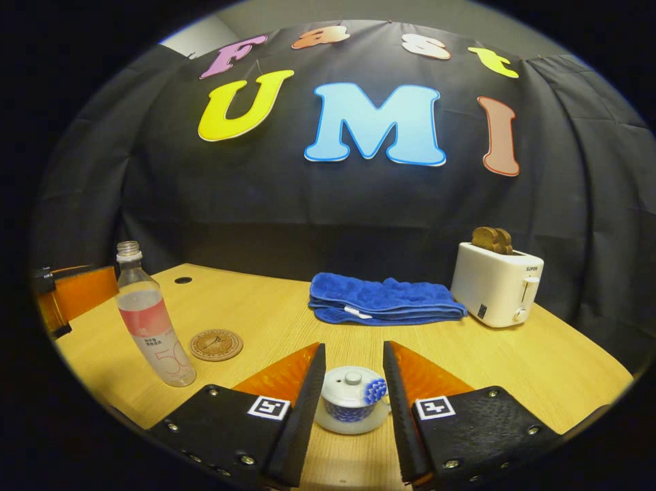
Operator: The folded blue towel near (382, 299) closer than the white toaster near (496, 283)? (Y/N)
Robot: N
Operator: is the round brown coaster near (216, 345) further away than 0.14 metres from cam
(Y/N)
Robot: Y
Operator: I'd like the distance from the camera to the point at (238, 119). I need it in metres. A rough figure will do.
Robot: Looks like 0.57 metres.
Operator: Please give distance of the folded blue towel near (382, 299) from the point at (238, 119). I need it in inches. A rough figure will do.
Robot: Around 30 inches.
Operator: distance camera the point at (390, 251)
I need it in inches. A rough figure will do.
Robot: 23 inches.
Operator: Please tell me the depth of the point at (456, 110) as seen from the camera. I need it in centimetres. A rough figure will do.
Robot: I'd estimate 48 centimetres.
